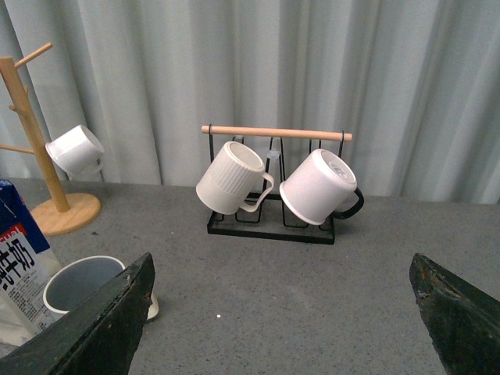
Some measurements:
Side offset from my fingertips to the cup at <224, 187>? A rough figure will do.
Left: 2 inches
find the forward offset of the cup at <224, 187> from the fingertips along the tool axis
A rough figure will do.
14 inches
